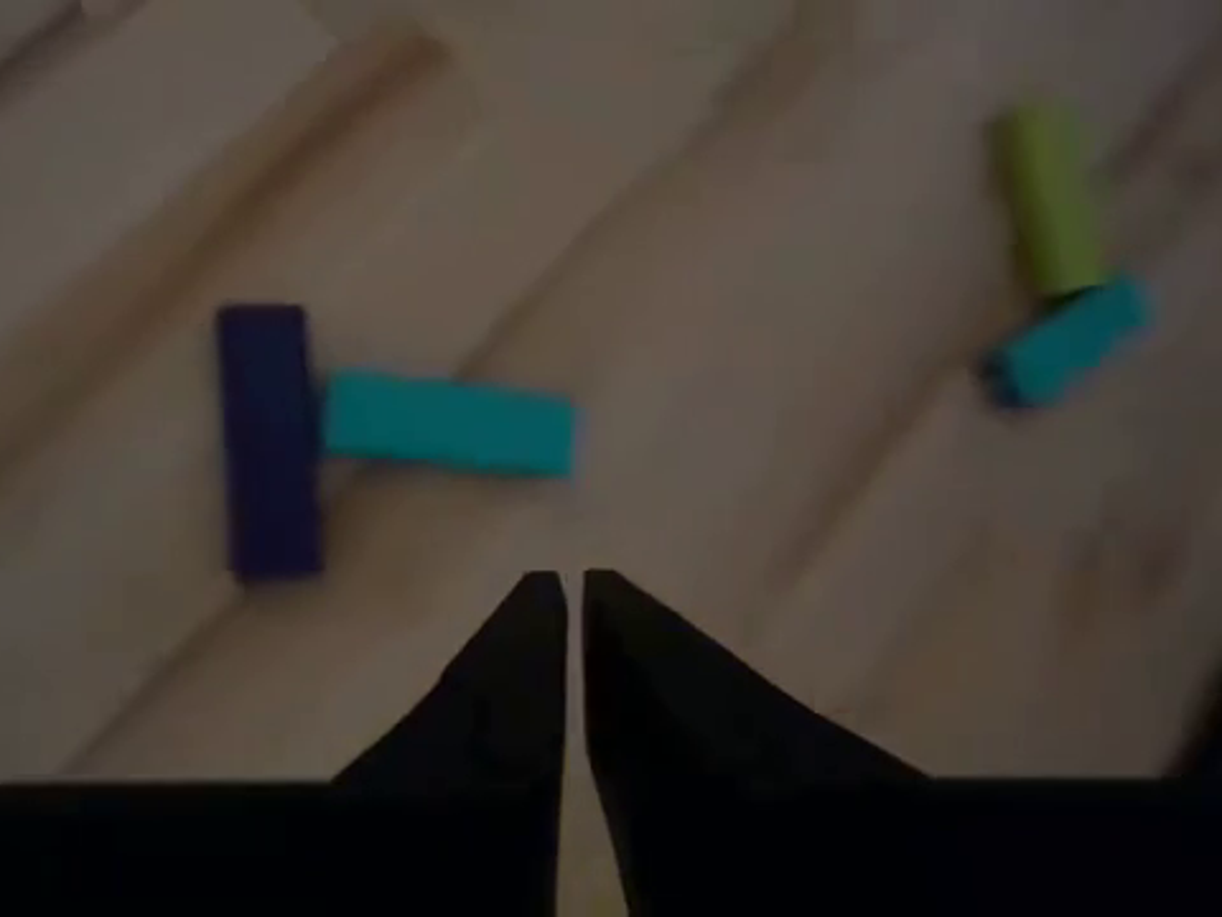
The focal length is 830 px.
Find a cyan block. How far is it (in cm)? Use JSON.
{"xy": [446, 424], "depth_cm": 24.0}
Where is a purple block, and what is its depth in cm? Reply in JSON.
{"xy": [266, 439], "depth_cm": 22.4}
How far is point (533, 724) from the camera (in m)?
0.065
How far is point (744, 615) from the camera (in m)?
0.287
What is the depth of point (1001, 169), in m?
0.330
